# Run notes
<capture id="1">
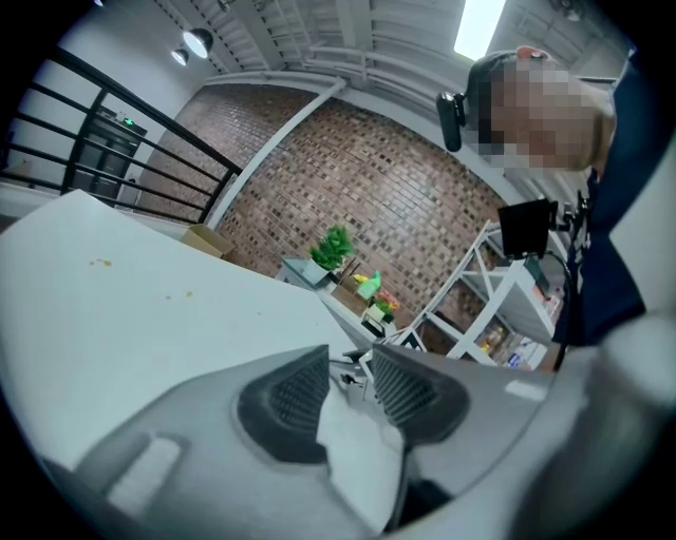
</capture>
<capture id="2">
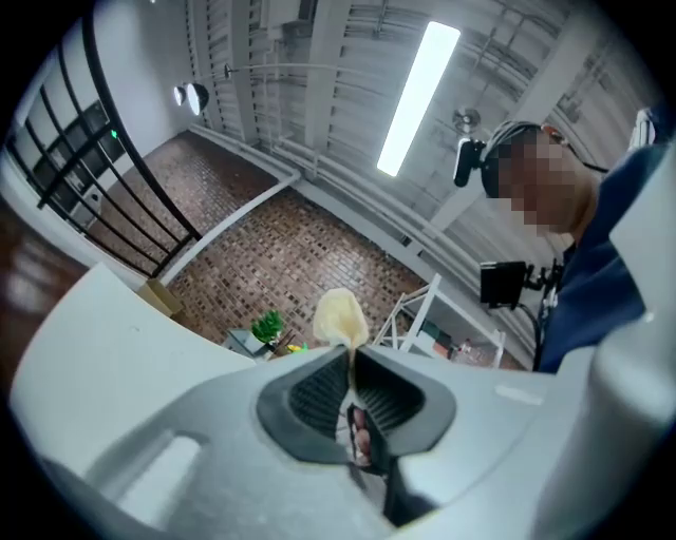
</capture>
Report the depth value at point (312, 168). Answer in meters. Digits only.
1.87

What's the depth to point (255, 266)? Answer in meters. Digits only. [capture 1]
1.39

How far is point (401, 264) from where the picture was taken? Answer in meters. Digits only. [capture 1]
1.21

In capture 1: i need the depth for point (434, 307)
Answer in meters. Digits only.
1.15

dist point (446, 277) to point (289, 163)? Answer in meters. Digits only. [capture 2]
2.86

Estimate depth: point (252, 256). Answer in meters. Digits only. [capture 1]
1.40

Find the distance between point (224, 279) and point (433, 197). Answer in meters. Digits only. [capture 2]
2.45

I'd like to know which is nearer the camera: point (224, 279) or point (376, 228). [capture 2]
point (224, 279)

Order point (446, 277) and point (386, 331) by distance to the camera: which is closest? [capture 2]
point (386, 331)

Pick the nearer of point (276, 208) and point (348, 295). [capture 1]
point (348, 295)

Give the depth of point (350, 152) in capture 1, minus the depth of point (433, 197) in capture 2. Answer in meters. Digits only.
-0.31

